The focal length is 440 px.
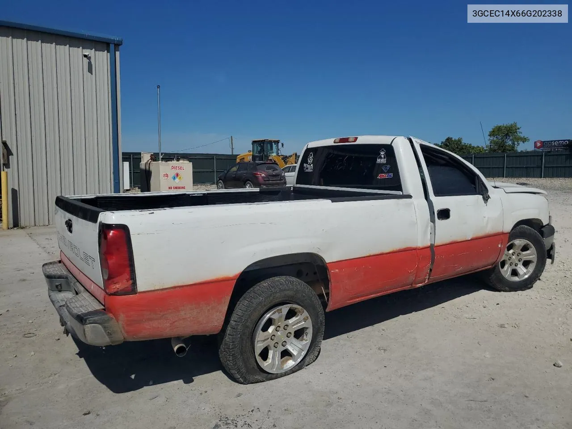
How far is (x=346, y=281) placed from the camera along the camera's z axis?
3.66 meters

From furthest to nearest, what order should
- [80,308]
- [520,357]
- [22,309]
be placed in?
[22,309] → [520,357] → [80,308]

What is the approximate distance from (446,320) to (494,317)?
0.53 metres

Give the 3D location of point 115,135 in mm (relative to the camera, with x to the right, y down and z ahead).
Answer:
(-4679, -2171, 12062)

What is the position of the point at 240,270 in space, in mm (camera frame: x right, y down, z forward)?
(-317, 392, 3080)

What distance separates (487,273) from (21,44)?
11333 mm

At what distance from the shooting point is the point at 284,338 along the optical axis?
342 centimetres

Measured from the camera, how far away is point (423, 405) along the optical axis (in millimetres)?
3096

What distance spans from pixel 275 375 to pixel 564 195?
20.4m

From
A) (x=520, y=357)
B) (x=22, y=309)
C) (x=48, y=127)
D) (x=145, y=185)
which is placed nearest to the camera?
(x=520, y=357)

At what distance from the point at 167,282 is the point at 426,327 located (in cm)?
287

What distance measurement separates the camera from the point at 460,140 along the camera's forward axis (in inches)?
2028

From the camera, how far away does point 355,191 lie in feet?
15.1

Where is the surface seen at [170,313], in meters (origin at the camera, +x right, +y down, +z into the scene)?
(-0.75, 0.64, 2.86)

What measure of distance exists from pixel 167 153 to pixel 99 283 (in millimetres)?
30898

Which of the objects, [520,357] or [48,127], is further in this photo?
[48,127]

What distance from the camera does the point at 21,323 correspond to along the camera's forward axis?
4.56 metres

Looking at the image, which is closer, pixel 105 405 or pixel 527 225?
pixel 105 405

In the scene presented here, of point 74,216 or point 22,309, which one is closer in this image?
point 74,216

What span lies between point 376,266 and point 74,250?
2.47m

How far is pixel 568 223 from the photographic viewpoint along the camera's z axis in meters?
10.7

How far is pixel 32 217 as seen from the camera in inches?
434

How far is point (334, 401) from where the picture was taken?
124 inches
